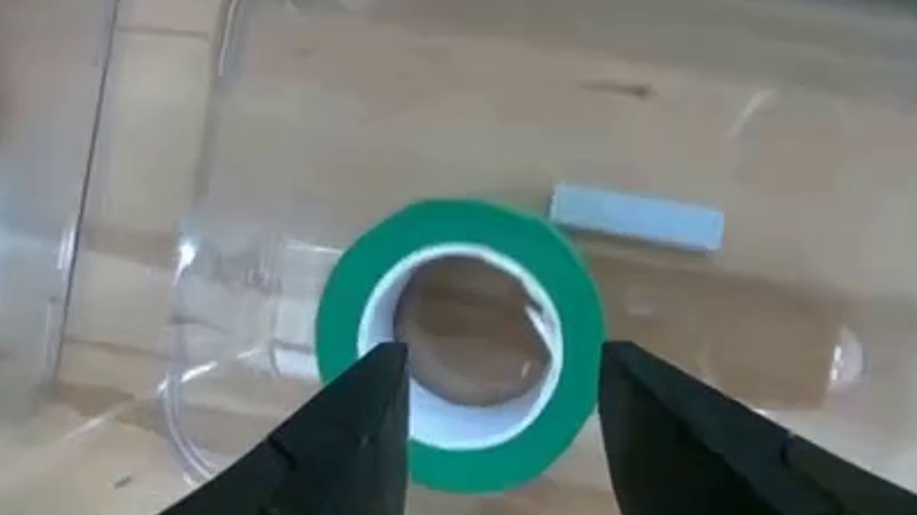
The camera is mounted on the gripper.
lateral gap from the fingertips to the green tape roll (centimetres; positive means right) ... -0.3
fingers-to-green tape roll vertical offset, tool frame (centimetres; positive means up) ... -3.7
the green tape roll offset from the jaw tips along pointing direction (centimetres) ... 3.2
